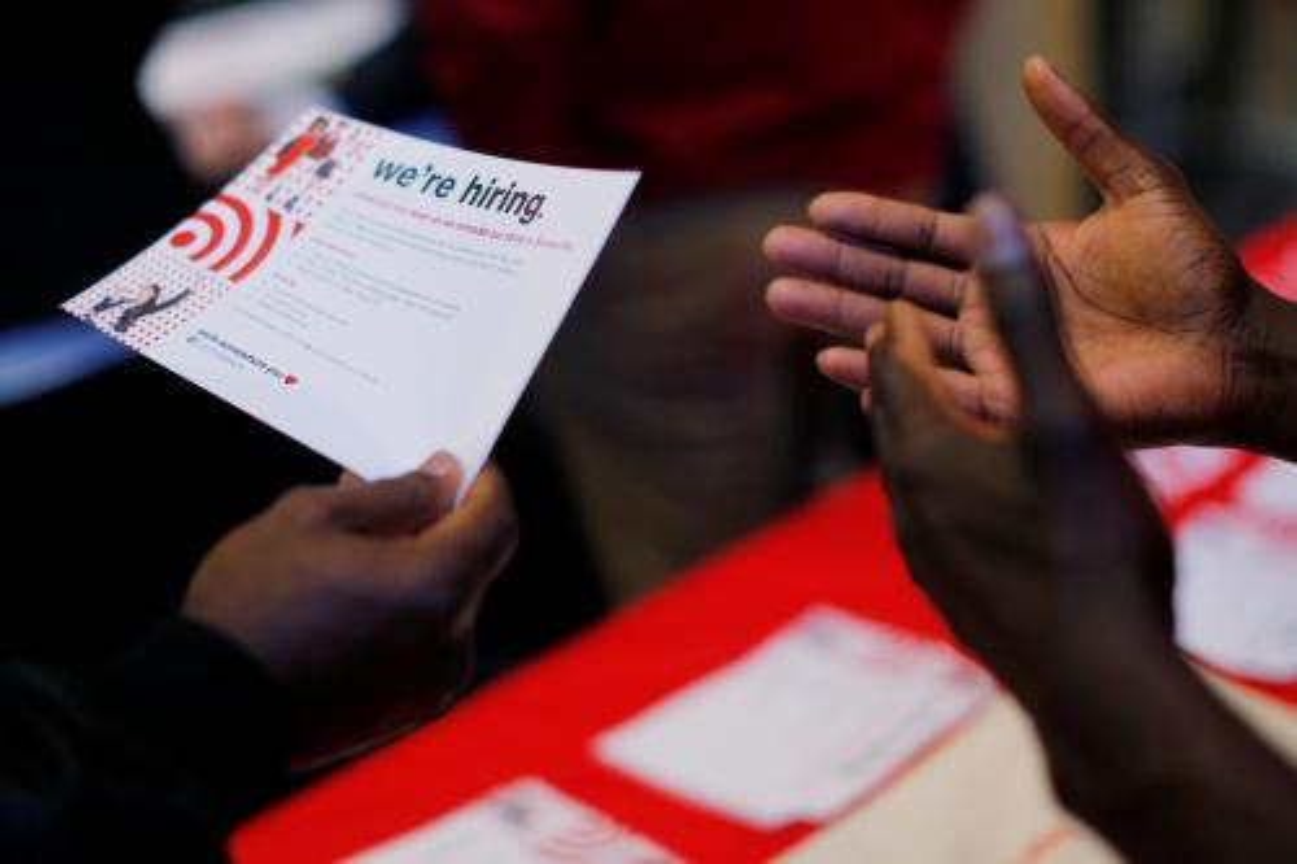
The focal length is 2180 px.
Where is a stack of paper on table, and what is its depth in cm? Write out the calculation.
Pixel: (802, 722)
Opposite edges: (610, 764), (979, 670)
Size in the image = sqrt((979 - 610)^2 + (764 - 670)^2) = 381 px
Real size: about 17.0 cm
Distance = focal length * real size / size in the image = 2180 * 17.0 / 381 = 97.3 cm
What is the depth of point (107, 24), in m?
1.153
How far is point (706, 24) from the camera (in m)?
1.348
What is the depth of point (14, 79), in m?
1.161
